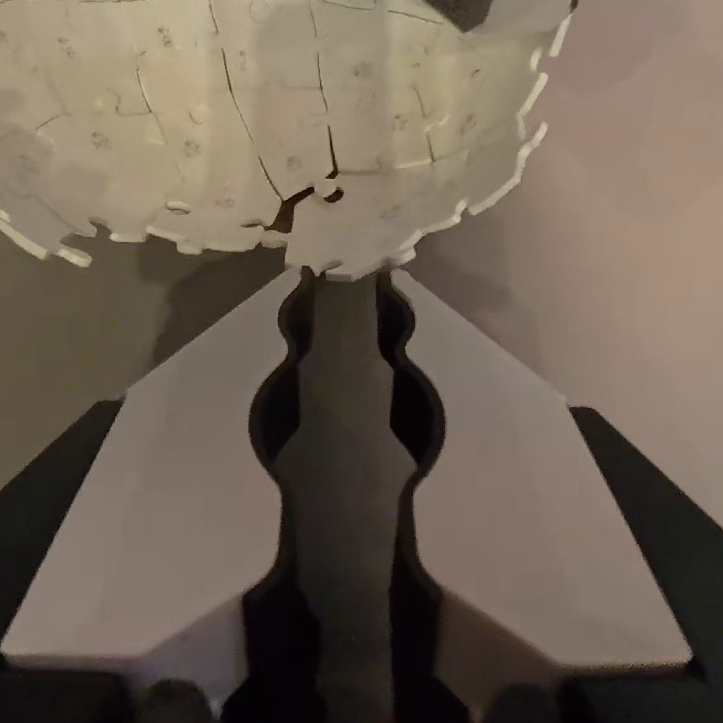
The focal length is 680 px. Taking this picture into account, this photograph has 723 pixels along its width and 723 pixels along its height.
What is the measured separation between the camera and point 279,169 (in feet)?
0.574

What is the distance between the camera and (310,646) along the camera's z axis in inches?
5.81

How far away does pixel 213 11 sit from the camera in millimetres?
165

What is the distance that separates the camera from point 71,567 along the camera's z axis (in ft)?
0.234

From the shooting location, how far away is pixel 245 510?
79 mm

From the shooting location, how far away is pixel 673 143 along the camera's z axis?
178 mm

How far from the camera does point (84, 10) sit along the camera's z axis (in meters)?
0.149

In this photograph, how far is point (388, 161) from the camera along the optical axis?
16.8cm

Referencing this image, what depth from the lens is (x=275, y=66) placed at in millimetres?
171
